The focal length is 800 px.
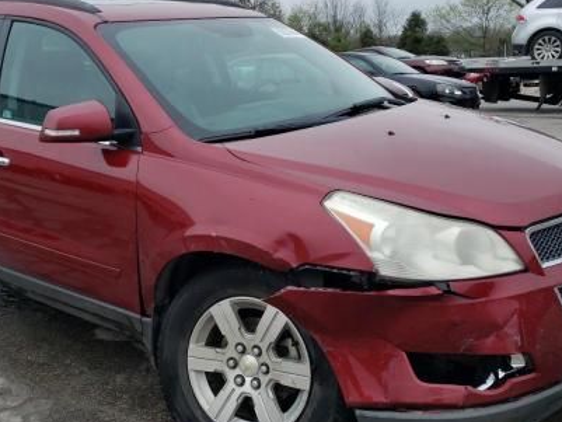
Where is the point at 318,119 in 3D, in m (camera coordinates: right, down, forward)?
(0.16, -0.39, 3.45)

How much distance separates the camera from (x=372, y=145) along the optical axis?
3.06 meters

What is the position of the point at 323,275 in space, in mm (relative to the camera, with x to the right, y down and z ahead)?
(137, 210, 2634)

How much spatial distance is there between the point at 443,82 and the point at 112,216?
11742mm

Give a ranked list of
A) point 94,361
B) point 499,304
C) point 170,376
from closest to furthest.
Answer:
1. point 499,304
2. point 170,376
3. point 94,361

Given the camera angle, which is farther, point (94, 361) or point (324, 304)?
point (94, 361)

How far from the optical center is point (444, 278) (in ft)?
8.32

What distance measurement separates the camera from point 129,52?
3.43m

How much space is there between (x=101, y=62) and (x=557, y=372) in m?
2.15

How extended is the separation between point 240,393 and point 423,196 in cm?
102

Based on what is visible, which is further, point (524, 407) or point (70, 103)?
point (70, 103)

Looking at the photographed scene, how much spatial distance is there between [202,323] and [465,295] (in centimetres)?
101

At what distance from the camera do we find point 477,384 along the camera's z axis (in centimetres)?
262

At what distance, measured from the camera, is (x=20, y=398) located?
3.64 m

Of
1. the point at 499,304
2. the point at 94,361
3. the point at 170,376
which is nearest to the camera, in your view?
the point at 499,304

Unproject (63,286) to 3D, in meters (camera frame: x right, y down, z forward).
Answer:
(-0.99, 0.34, 3.61)

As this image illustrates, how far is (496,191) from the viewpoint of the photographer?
2.74 meters

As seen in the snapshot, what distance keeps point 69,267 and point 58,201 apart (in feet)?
0.98

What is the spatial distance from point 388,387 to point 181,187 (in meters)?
1.05

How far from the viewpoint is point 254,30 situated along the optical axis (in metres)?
4.11

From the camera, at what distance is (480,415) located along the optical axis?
8.41 ft

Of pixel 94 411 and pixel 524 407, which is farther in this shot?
pixel 94 411

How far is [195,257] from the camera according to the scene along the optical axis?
3013 mm
